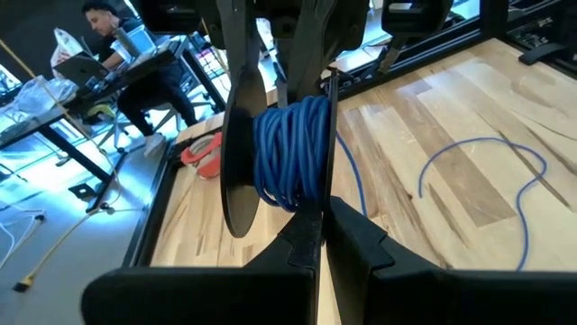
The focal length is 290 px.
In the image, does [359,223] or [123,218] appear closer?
[359,223]

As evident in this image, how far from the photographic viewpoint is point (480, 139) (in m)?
0.412

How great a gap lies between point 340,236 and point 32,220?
3.937m

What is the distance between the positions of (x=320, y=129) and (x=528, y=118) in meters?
0.437

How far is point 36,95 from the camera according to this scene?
2206 millimetres

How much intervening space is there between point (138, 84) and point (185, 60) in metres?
0.645

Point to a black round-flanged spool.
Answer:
(236, 135)

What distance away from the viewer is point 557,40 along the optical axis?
0.551 meters

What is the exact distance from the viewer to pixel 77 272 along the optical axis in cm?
204.5

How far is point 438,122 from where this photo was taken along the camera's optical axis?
468 mm

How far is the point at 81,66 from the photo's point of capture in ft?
6.711

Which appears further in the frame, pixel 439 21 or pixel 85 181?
pixel 85 181

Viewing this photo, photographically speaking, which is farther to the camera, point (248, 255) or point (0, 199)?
point (0, 199)

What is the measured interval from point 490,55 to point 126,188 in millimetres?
2835

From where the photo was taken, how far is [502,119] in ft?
1.379

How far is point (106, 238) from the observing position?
2.194m

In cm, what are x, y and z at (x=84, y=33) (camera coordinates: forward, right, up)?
(290.4, -207.9, 132.3)

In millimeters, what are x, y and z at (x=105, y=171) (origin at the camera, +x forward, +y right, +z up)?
(2870, -1843, -63)
